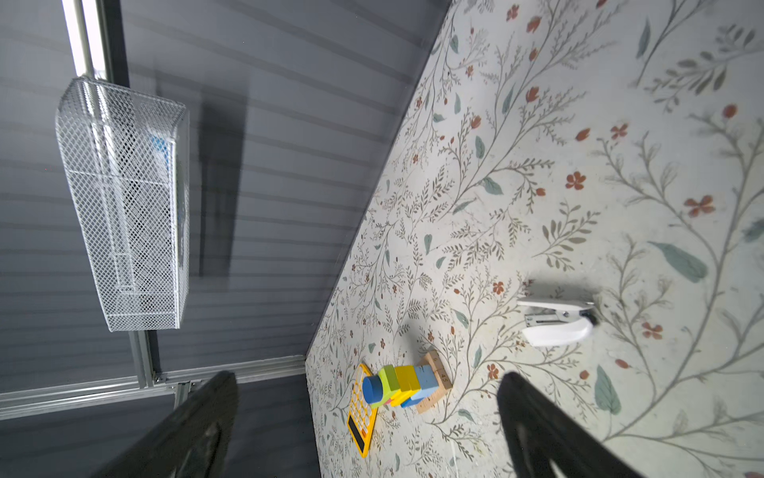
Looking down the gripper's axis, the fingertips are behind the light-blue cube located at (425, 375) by 18.0 cm.
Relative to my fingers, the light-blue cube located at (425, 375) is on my right.
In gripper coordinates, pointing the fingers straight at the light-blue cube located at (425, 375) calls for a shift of 8.1 cm right and 23.8 cm down.
